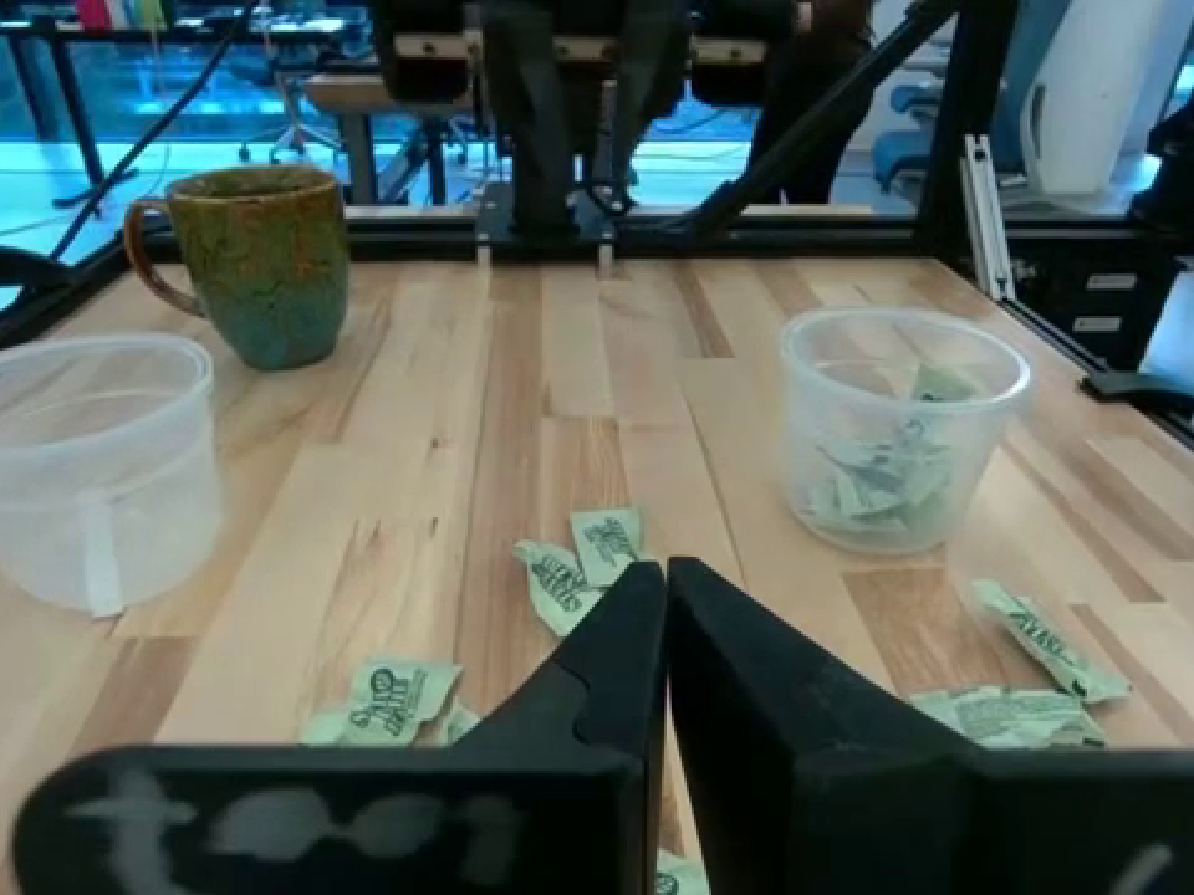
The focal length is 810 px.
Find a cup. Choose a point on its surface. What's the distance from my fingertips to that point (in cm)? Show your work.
Where the fingertips would meet: at (672, 597), depth ~ 11.0 cm
Cup: at (257, 215), depth ~ 46.9 cm
Ahead = object depth - fingertip depth = 46.9 - 11.0 = 35.9 cm
Right of the fingertips ~ -20.9 cm
Down from the fingertips ~ -16.1 cm
Straight-line distance = sqrt(ahead**2 + right**2 + down**2) = sqrt(35.9**2 + (-20.9)**2 + (-16.1)**2) = 44.6 cm
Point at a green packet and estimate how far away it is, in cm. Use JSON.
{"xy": [1080, 674], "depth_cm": 30.9}
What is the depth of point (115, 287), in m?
0.68
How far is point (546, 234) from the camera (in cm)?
75.2
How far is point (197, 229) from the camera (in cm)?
47.7
